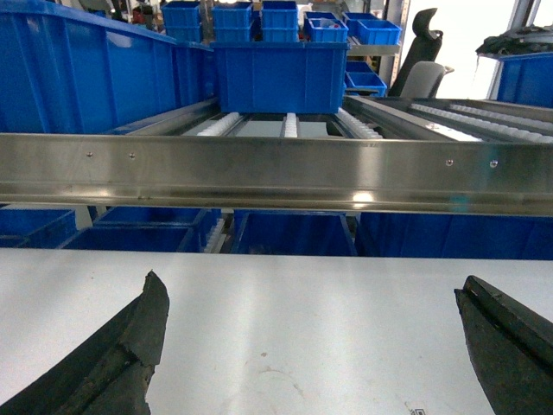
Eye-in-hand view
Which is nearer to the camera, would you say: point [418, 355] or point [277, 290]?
point [418, 355]

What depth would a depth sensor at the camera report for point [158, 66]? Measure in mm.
736

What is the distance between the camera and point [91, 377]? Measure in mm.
72

